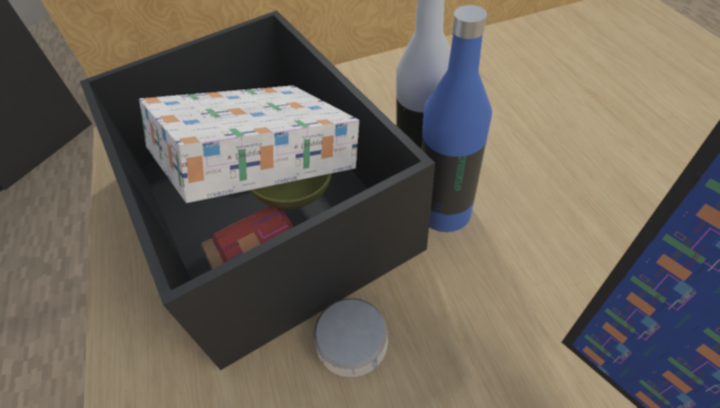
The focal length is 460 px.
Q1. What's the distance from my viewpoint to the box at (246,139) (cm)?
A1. It's about 45.2cm away.

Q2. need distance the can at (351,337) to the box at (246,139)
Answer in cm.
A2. Best guess: 24.5cm.

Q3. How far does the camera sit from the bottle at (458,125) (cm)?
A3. Maybe 49.2cm.

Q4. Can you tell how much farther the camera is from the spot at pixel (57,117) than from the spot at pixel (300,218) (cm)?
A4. Something like 120.2cm.

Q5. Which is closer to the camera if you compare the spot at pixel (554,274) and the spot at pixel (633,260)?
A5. The spot at pixel (633,260) sits closer.

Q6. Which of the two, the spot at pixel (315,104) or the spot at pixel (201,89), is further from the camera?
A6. My answer is the spot at pixel (201,89).

